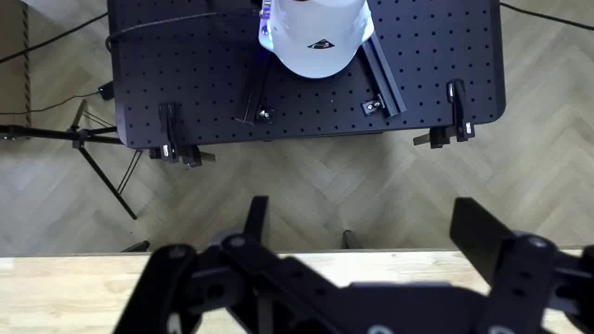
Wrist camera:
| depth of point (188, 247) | 4.4 in |
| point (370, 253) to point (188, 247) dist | 24.2 in |
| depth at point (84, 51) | 56.8 in |
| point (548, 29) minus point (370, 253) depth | 28.1 in |
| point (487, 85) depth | 26.4 in |
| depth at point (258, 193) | 56.2 in |
